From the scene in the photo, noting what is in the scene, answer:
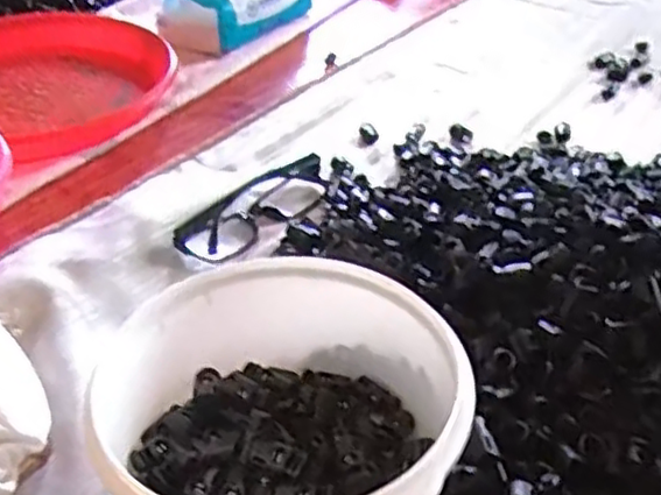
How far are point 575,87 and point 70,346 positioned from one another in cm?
52.3

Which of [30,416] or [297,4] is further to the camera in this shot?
[297,4]

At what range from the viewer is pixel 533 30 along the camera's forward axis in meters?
0.842

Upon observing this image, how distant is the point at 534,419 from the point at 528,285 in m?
0.077

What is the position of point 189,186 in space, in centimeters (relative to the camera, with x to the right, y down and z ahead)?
(-11.0, -4.7, 60.0)

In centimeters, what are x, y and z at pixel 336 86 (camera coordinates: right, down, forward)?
(0.5, -15.5, 74.5)

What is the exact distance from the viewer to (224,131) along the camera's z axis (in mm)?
677

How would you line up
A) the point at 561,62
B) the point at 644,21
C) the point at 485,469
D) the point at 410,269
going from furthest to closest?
the point at 644,21 → the point at 561,62 → the point at 410,269 → the point at 485,469

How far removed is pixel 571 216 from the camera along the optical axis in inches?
16.72

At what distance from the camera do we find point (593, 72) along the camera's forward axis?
76.2 centimetres

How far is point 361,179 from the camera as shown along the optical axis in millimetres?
606

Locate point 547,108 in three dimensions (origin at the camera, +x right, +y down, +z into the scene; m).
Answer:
(0.198, -0.127, 0.712)

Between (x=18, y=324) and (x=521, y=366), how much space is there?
28.8cm

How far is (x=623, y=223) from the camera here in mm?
405

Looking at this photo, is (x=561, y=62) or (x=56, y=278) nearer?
(x=56, y=278)

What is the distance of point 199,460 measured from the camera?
0.354 m

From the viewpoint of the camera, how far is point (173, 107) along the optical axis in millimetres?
719

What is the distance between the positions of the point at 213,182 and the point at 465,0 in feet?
1.539

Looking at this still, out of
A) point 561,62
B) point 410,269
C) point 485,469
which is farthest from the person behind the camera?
point 561,62

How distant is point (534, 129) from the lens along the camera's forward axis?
0.684 metres

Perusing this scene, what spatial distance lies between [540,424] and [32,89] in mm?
601

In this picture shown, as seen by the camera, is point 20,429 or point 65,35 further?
point 65,35

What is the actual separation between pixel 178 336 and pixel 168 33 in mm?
499
